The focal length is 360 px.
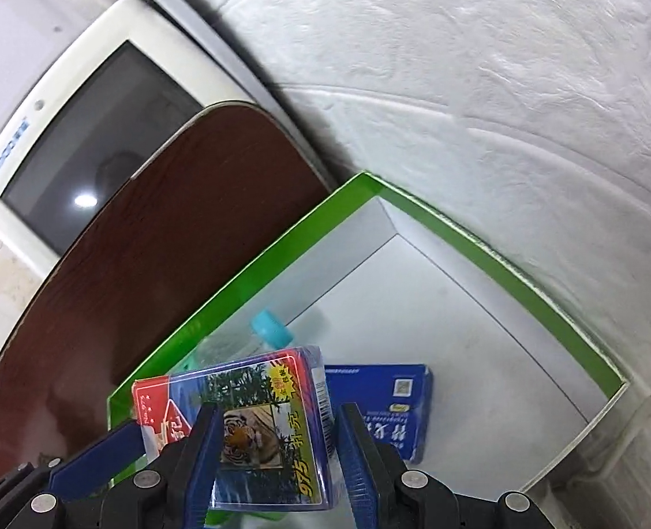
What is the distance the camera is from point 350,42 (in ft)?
0.407

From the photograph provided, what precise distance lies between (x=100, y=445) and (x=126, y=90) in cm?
22.7

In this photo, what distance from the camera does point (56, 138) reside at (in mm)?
193

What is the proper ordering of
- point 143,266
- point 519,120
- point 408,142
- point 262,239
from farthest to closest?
point 262,239
point 143,266
point 408,142
point 519,120

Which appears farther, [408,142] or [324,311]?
[324,311]

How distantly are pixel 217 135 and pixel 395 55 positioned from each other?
12.6 cm

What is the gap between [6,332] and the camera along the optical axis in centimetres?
60.6

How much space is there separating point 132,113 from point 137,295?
0.133 meters

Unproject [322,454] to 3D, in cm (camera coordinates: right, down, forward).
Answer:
(0.0, 5.8, 9.9)

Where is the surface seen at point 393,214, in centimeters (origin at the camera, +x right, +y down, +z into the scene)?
(4.9, -3.7, 25.2)

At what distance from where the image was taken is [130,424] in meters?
0.123

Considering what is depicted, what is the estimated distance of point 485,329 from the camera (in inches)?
7.81

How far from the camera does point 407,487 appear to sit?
0.069 meters

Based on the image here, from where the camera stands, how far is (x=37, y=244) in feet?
0.684

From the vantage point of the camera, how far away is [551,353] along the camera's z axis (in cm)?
14.4

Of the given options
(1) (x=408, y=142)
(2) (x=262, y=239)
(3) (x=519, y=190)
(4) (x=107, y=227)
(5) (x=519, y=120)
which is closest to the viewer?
(5) (x=519, y=120)

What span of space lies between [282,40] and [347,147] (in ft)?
0.290

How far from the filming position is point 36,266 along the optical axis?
213 millimetres

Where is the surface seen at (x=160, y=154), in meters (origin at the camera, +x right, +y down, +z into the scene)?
(-0.095, -0.069, 0.190)

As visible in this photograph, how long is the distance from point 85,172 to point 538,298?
284 millimetres

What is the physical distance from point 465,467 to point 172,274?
0.718ft

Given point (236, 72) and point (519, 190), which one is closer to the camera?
point (519, 190)
